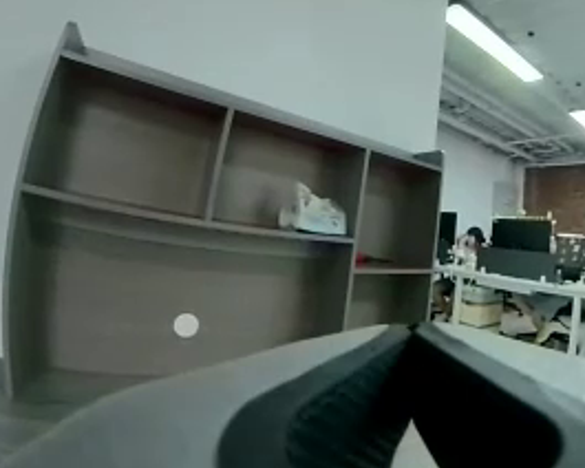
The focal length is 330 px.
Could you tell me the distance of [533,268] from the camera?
2117 millimetres

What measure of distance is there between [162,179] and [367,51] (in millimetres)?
371

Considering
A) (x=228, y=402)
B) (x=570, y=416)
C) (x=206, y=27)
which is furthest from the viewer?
(x=206, y=27)

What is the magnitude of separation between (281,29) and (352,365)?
1.533 feet

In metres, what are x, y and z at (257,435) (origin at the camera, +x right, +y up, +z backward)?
(-0.009, -0.040, -0.067)

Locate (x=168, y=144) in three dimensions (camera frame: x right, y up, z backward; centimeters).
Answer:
(-15.1, 10.1, -40.5)

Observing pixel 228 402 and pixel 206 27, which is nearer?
pixel 228 402

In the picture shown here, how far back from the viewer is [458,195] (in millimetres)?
3675

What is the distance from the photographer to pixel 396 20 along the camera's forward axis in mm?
508

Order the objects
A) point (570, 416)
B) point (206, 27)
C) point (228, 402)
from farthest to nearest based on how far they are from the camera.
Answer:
point (206, 27) > point (228, 402) > point (570, 416)

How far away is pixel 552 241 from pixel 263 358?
2702 mm

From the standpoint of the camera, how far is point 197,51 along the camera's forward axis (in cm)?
39.5

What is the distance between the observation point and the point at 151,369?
434 millimetres

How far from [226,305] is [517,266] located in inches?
101.08

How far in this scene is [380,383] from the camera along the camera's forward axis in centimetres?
9.7

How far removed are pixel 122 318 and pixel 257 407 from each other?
39.1cm

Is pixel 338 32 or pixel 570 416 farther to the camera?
pixel 338 32

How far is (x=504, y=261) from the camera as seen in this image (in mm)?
2378

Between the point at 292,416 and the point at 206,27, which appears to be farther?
the point at 206,27

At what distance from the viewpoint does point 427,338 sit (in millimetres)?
99

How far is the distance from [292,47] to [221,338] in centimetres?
41.1

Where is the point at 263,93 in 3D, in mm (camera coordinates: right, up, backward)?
(-46, 186, -441)

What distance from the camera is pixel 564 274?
1.954m
